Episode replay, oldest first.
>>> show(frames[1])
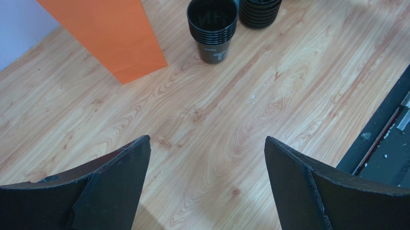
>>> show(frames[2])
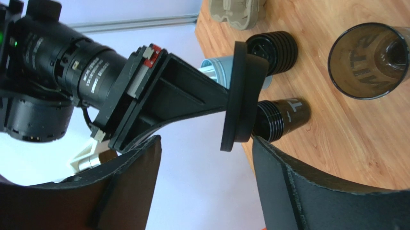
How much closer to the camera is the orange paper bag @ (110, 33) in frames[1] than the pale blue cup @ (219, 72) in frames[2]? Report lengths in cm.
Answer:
14.2
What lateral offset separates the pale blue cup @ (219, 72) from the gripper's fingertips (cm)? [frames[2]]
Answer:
right by 2.4
